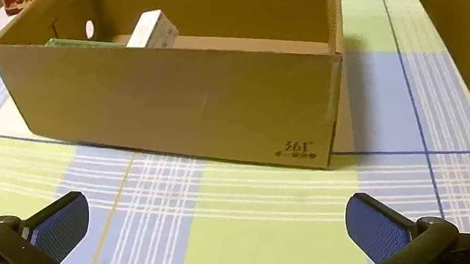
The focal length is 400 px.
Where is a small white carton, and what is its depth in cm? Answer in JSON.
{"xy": [152, 30], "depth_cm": 40.7}
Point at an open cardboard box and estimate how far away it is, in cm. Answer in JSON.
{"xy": [176, 101], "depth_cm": 33.4}
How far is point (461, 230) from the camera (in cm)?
28.2
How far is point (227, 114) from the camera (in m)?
0.331
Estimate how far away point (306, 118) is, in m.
0.316
